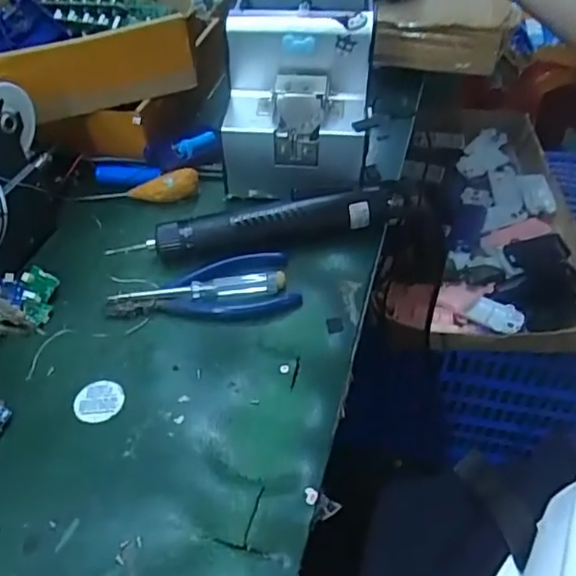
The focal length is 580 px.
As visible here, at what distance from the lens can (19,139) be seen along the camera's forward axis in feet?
1.494

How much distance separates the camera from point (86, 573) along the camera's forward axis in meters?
0.342

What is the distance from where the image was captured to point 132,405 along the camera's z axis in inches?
16.15

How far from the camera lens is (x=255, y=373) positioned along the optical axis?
42.3cm

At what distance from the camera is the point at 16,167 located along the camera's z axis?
1.491 feet

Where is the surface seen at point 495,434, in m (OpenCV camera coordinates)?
(0.363, 0.256, 1.050)

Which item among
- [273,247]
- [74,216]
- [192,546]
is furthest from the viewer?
[74,216]

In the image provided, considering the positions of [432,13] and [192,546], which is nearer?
[192,546]

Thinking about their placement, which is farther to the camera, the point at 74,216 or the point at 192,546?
the point at 74,216

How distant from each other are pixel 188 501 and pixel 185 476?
16 millimetres

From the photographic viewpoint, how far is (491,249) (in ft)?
3.006

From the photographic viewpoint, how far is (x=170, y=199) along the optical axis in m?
0.534

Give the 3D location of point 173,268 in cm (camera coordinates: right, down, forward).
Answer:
(-9.6, -1.7, 48.1)

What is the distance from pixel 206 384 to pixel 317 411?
3.22 inches

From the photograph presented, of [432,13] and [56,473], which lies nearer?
[56,473]

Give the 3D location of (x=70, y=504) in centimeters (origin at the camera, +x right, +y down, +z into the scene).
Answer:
(-13.6, 13.5, 36.6)

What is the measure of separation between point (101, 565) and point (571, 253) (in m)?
0.783

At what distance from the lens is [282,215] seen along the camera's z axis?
1.597 feet

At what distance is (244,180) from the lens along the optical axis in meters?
0.528

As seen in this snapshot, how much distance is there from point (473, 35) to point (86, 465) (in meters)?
0.555

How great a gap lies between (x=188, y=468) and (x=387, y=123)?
17.40 inches

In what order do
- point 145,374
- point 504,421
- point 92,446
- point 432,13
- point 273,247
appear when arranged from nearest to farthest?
point 92,446, point 145,374, point 273,247, point 432,13, point 504,421

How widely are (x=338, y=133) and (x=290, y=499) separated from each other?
285mm
